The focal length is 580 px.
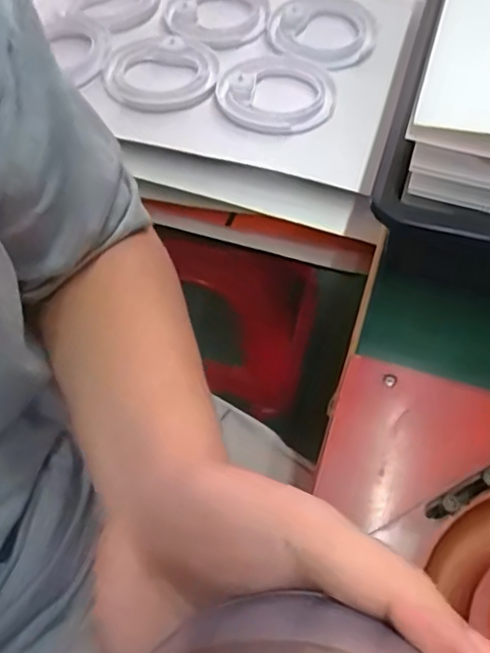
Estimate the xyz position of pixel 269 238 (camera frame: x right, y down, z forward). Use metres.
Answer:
(0.030, -0.105, 0.697)

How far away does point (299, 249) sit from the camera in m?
0.69

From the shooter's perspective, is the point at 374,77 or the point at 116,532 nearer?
the point at 116,532

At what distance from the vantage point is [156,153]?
2.055 feet

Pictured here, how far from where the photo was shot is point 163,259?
0.38 m

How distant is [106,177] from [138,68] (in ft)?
1.36

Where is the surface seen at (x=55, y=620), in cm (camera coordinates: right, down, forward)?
(-13.5, 21.0, 42.5)

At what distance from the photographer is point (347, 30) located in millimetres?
728

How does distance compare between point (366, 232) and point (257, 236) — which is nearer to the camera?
point (366, 232)

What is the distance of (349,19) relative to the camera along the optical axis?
0.73 meters

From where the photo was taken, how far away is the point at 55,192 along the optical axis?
288 millimetres

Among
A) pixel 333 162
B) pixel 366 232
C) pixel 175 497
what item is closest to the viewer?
pixel 175 497

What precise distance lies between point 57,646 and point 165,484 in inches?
11.21

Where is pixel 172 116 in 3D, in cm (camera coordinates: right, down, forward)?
(-8.0, -23.2, 63.9)

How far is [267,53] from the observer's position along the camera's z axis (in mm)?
696

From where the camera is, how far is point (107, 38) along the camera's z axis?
696 millimetres

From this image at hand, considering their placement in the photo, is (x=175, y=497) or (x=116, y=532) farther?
(x=116, y=532)

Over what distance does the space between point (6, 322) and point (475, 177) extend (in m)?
0.29

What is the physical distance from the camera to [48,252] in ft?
1.04

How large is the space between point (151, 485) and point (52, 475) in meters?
0.25

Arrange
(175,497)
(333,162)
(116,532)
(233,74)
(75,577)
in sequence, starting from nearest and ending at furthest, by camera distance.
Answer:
(175,497) < (116,532) < (75,577) < (233,74) < (333,162)

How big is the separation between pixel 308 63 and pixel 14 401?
522mm

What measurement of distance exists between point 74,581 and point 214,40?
2.037ft
